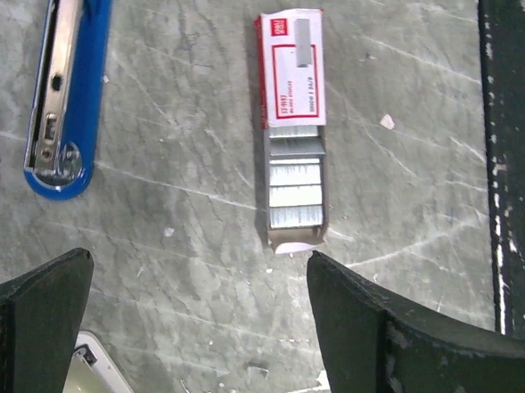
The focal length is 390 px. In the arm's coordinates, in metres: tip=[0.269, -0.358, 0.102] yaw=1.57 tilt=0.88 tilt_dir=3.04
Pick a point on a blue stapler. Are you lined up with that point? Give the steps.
Blue stapler: pixel (58, 163)
Where the gripper would land if lowered vertically: (187, 237)
Error right in the image ~ -0.075 m
Error up in the image ~ 0.043 m
Image right, in the arm's axes = (cos(yaw), sin(yaw)) = (cos(1.57), sin(1.57)) = (0.001, 1.000)
Image up, in the arm's axes = (-sin(yaw), cos(yaw)) = (-1.000, 0.001)
Move = error right * image right + error up * image up = -0.075 * (0.001, 1.000) + 0.043 * (-1.000, 0.001) = (-0.043, -0.075) m
Goal = tip + move = (0.269, -0.358) + (-0.043, -0.075) = (0.226, -0.433) m
Distance to move = sqrt((-0.043)**2 + (-0.075)**2) = 0.086 m
Lined up (within 0.02 m)? 0.086 >= 0.02, so no
